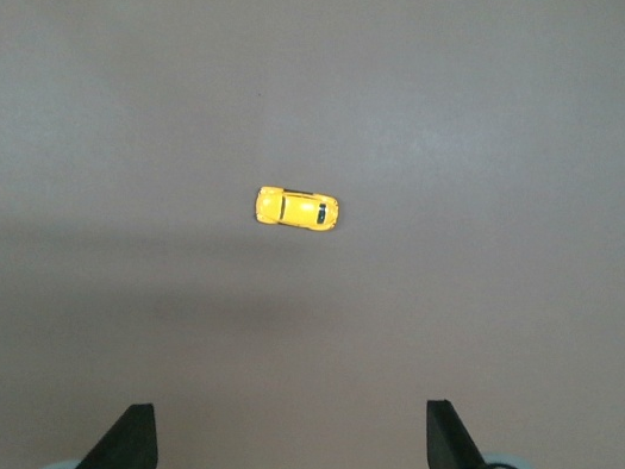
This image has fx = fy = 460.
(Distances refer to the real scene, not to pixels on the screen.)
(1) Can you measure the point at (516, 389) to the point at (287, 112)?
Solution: 488 mm
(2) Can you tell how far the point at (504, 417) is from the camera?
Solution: 630 mm
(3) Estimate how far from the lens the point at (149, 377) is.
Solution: 655 mm
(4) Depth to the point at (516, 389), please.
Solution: 624 mm
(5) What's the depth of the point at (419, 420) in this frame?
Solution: 638 mm
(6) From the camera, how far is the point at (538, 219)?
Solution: 597 mm
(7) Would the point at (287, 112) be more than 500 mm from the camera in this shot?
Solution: yes
